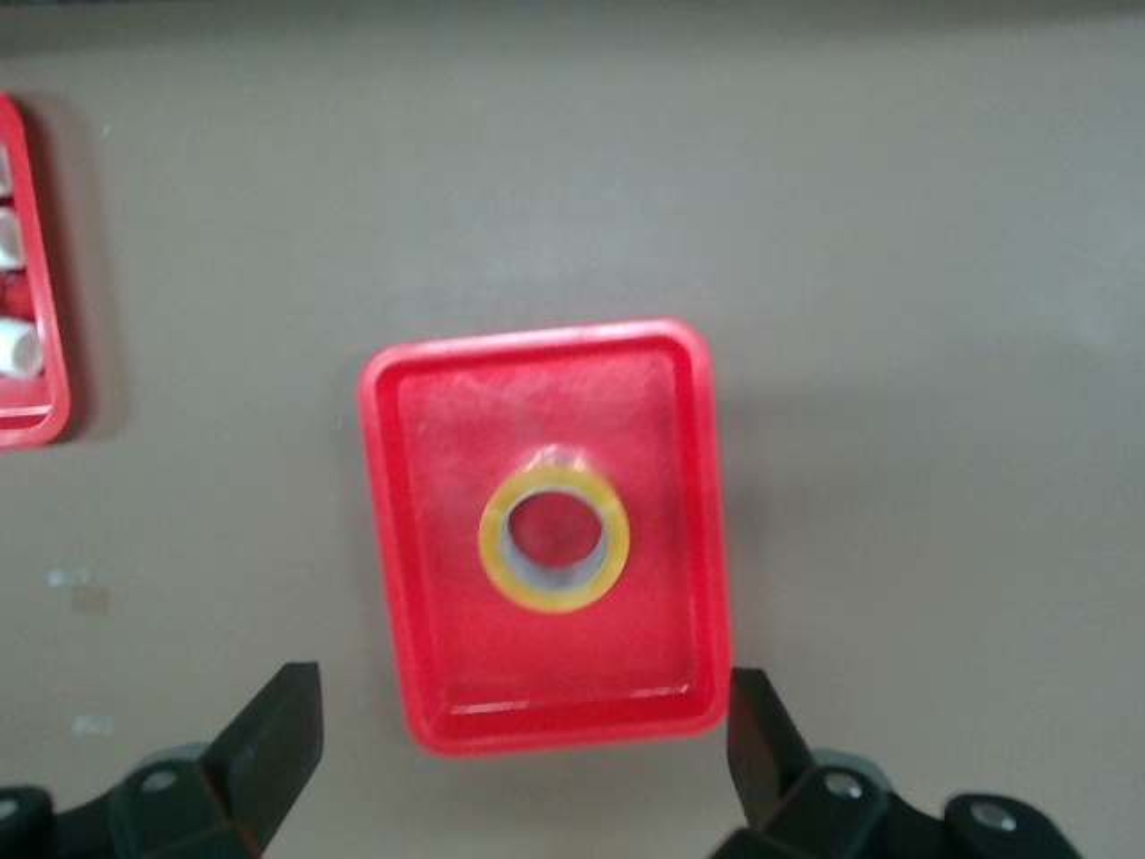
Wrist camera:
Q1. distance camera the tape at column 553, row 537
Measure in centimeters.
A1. 56.6 centimeters

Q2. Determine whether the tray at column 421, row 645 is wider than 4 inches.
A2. yep

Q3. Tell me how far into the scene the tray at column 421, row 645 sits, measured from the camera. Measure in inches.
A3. 22.1 inches

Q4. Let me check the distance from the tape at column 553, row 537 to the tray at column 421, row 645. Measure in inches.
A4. 5.4 inches

